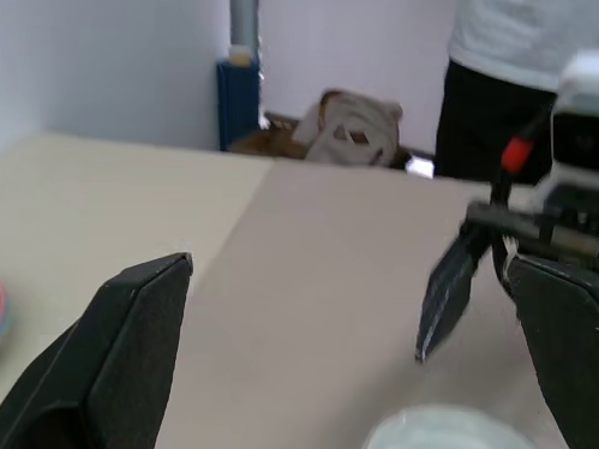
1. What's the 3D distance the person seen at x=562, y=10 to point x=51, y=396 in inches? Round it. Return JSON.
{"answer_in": 38}
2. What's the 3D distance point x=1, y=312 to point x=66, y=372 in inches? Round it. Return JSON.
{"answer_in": 14}
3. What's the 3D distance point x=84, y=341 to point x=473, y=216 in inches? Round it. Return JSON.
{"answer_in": 7}
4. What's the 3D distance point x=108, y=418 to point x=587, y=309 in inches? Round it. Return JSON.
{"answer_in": 3}
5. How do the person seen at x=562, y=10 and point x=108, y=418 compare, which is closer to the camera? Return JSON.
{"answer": "point x=108, y=418"}
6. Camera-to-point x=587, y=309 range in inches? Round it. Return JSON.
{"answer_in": 3}
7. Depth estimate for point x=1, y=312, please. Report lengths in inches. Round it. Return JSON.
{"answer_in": 14}
